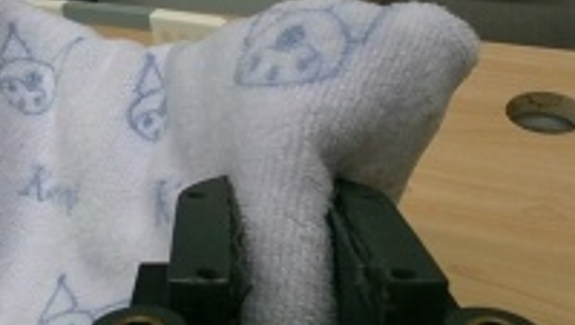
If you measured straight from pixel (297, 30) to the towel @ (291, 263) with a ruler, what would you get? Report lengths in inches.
Straight line: 1.4 inches.

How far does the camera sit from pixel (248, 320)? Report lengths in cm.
Looks like 8.7 centimeters.

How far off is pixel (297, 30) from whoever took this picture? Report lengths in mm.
Estimated at 96 millimeters.

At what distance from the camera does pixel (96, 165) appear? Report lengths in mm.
129 millimeters, roughly.

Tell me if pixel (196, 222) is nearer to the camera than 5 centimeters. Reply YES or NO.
NO.

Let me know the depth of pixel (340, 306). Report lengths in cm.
8.6 centimeters or so.

